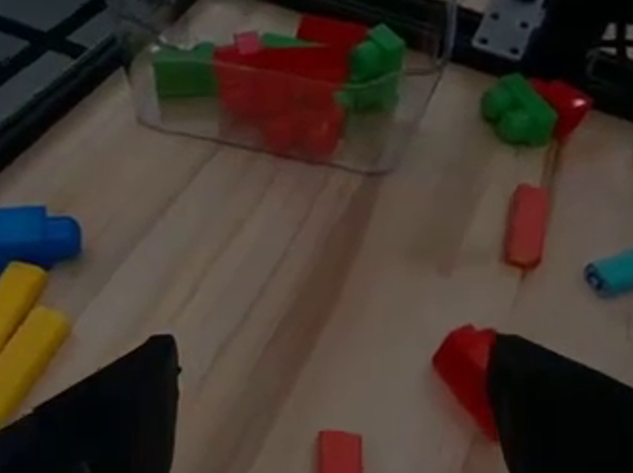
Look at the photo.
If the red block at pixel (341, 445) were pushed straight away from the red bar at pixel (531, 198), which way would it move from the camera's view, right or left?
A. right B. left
B. left
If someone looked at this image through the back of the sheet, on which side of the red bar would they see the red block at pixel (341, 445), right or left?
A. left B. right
B. right
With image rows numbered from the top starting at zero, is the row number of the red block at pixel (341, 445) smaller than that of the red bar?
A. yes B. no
B. no
